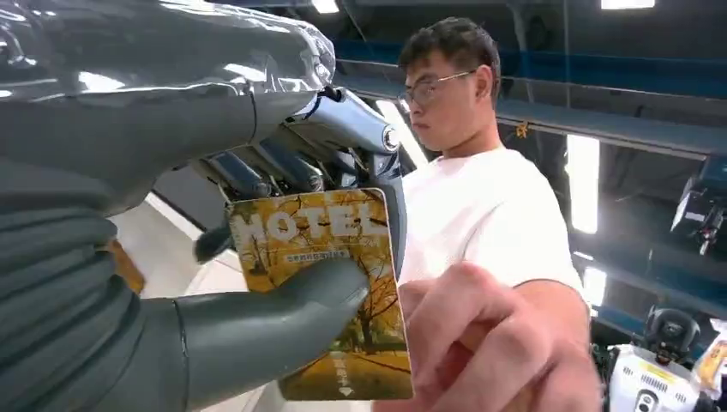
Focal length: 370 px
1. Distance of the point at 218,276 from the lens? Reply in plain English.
From where the picture was taken, the point at 218,276 is about 17.7 inches away.
